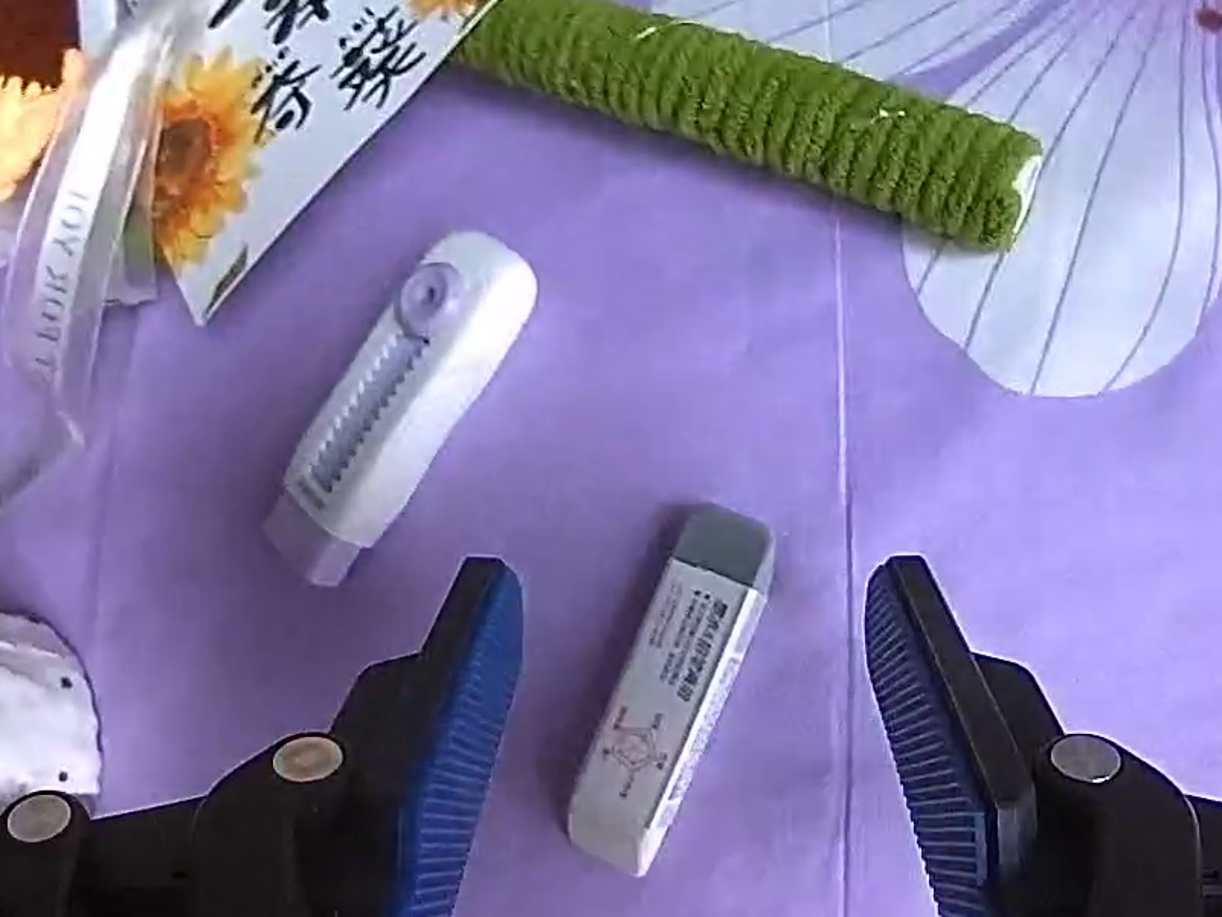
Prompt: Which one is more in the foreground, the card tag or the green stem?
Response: green stem

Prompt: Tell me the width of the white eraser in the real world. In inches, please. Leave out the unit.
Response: 0.7

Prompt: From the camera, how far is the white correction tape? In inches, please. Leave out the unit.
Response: 6.9

